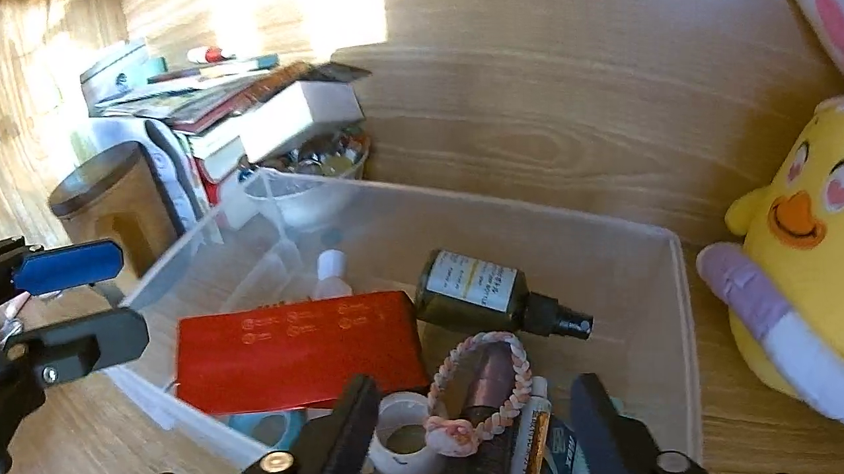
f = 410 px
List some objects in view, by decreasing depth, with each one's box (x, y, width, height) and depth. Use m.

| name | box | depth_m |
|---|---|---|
| white box | [241, 81, 123, 81] | 0.245 |
| red box | [177, 291, 253, 125] | 0.181 |
| blue tape roll | [227, 410, 80, 41] | 0.176 |
| pink braided hair tie | [424, 332, 108, 125] | 0.150 |

